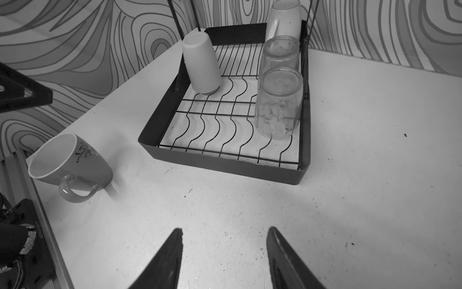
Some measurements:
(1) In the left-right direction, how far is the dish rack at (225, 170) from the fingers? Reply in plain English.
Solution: 1 cm right.
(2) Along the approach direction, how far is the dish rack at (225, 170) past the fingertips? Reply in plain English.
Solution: The dish rack at (225, 170): 17 cm.
